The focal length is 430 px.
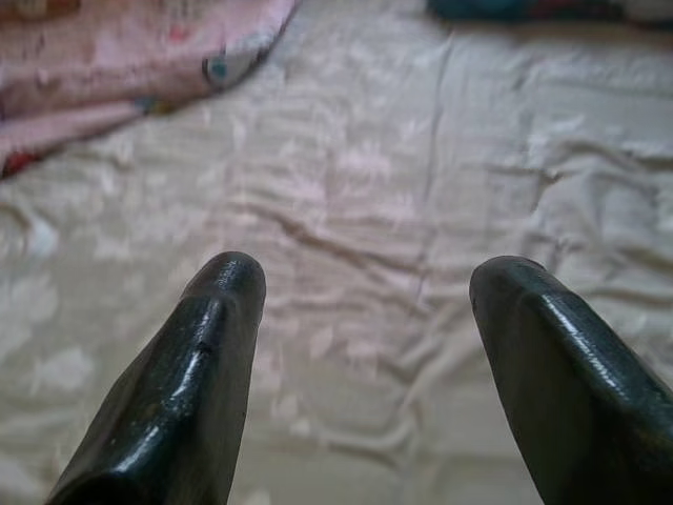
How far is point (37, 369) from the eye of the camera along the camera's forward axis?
39.2cm

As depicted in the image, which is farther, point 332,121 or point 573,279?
point 332,121

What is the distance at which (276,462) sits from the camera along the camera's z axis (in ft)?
1.107

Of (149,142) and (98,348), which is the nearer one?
(98,348)

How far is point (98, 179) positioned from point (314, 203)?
30.1 centimetres

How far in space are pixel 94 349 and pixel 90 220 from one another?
19.1 cm

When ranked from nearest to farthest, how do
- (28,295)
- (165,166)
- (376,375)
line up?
(376,375) → (28,295) → (165,166)

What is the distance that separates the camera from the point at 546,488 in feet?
0.236

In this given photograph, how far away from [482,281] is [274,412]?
30.8cm

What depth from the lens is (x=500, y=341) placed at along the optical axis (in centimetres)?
8.8

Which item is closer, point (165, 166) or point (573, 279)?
point (573, 279)

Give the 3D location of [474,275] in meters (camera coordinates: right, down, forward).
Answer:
(0.036, 0.006, 0.108)

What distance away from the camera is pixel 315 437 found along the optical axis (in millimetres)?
350

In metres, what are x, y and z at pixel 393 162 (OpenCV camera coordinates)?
(0.085, -0.128, 0.602)

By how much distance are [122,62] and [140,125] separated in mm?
189

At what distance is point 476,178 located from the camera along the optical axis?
576 mm

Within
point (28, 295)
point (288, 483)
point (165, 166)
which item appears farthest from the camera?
point (165, 166)

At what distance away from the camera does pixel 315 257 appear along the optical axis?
0.486m

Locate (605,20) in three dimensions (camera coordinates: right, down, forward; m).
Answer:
(0.581, -0.497, 0.892)

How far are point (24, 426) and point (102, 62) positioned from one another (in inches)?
25.71

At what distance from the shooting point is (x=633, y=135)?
63.3 centimetres

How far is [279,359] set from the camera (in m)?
0.398

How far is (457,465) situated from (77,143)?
0.652 metres
